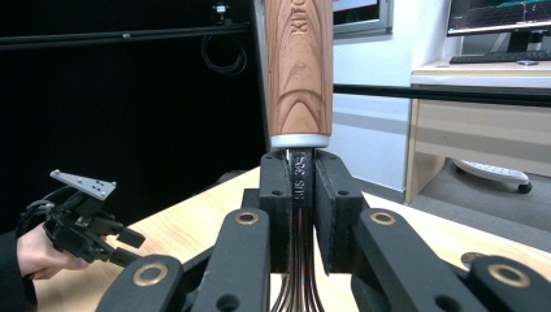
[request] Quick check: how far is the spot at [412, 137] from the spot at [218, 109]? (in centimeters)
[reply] 108.7 centimeters
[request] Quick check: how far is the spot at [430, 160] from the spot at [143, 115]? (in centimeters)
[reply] 161.9 centimeters
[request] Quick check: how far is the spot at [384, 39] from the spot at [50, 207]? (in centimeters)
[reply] 144.0 centimeters
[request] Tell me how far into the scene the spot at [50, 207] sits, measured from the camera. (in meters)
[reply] 0.398 meters
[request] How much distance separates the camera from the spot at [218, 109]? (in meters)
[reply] 1.696 meters
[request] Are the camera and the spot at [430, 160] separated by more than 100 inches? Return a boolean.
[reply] False
